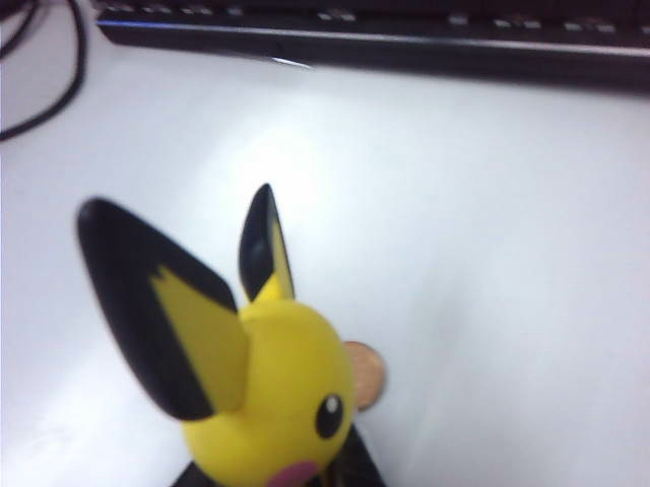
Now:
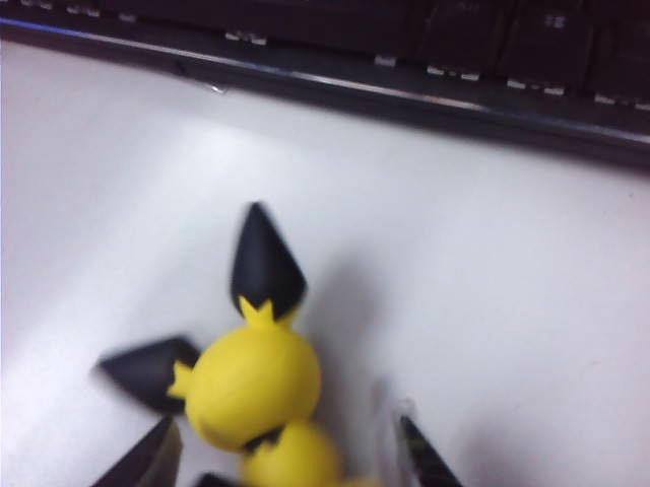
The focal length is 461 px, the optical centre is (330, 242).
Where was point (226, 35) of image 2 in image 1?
[321, 15]
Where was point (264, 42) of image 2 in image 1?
[354, 17]
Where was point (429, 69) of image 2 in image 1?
[497, 22]
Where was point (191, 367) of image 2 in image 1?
moved
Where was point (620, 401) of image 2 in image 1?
out of view
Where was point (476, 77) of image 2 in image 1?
[539, 25]
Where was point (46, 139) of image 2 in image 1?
[164, 113]
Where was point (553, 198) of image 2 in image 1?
[613, 124]
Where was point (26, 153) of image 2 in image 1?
[148, 124]
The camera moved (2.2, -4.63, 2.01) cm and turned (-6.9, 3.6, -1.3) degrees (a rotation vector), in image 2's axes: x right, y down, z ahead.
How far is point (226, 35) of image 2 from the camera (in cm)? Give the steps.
Same point in image 1: (321, 15)
Lens distortion: small
With the camera's turn undone = (321, 15) rotated by (6.9, -3.6, 1.3) degrees = (296, -60)
Parallax in y = -60 - 35 = -95 px
Pixels from centre = -60 - 242 = -302 px
Depth = (focal length * move down - pixels from centre * move ahead) / parallax = (461 * (-4.63) - (-302) * 2.01) / (-95) = (-2134.43 - (-607.02)) / (-95) = -1527.41 / (-95) = 16.1 cm
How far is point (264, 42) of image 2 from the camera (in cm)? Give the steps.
Same point in image 1: (354, 17)
Lens distortion: small
With the camera's turn undone = (354, 17) rotated by (6.9, -3.6, 1.3) degrees = (332, -56)
Parallax in y = -56 - 42 = -98 px
Pixels from centre = -56 - 242 = -298 px
Depth = (focal length * move down - pixels from centre * move ahead) / parallax = (461 * (-4.63) - (-298) * 2.01) / (-98) = (-2134.43 - (-598.98)) / (-98) = -1535.45 / (-98) = 15.7 cm
